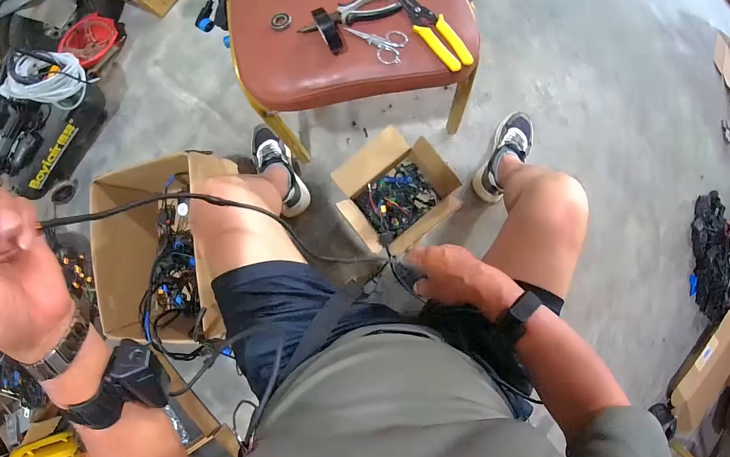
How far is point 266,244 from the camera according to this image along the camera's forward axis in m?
0.475

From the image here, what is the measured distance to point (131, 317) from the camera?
2.550 ft

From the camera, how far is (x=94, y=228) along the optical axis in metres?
0.669

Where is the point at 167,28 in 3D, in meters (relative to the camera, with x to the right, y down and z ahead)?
(-0.670, -0.757, 0.968)

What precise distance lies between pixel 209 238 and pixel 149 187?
476 millimetres

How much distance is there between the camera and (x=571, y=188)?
1.439ft

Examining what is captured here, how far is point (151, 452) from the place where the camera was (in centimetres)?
21.8

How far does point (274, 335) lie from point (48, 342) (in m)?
0.318

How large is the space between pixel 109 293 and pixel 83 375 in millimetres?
698

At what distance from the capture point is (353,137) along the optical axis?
925 mm

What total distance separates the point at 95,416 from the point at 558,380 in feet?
1.418

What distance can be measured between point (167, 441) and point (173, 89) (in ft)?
3.560

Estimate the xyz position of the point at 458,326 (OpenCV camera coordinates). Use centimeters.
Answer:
(13.4, 13.5, 46.9)

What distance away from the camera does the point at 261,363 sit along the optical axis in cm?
44.0

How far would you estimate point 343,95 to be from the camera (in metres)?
0.496

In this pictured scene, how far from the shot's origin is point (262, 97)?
1.634 feet

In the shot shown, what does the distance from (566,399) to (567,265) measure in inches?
7.86

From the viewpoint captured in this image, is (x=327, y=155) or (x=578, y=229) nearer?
(x=578, y=229)

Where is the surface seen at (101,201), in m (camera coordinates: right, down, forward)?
(-0.667, -0.093, 0.713)
